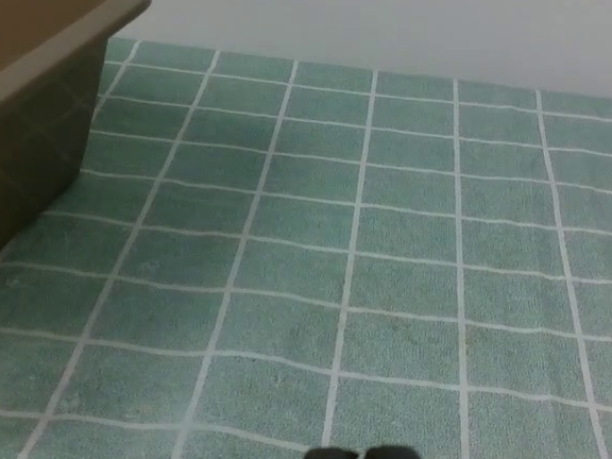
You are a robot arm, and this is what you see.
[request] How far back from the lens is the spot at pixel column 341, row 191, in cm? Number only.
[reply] 47
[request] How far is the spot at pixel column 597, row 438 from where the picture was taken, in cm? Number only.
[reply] 34
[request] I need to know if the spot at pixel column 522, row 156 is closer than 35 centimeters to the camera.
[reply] no
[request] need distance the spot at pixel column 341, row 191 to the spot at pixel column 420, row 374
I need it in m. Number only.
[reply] 0.13
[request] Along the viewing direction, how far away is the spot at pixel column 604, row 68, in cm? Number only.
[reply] 58
